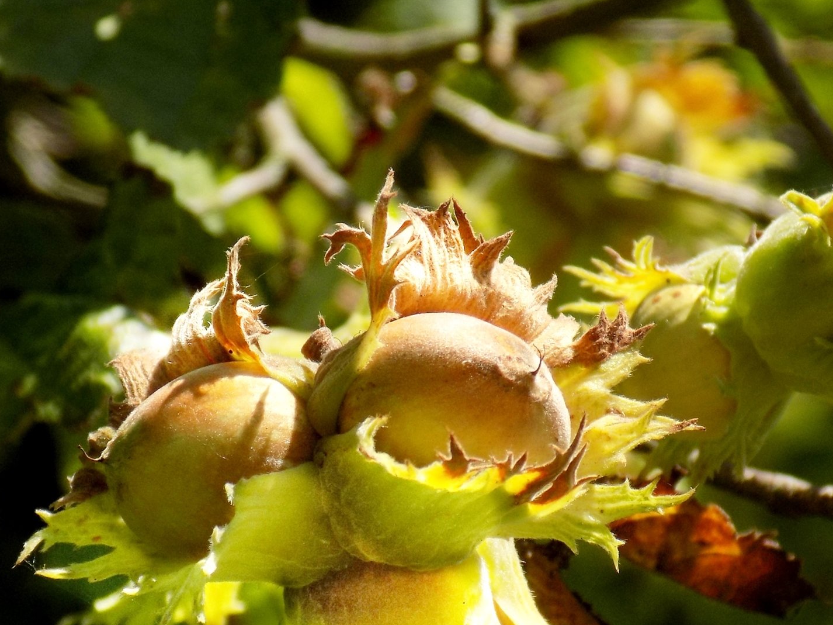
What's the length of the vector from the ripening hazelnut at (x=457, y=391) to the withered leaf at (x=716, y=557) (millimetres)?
about 34 millimetres
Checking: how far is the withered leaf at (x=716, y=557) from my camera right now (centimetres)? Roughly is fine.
about 14 centimetres
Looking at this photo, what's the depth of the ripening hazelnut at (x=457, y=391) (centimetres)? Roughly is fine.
about 12 centimetres
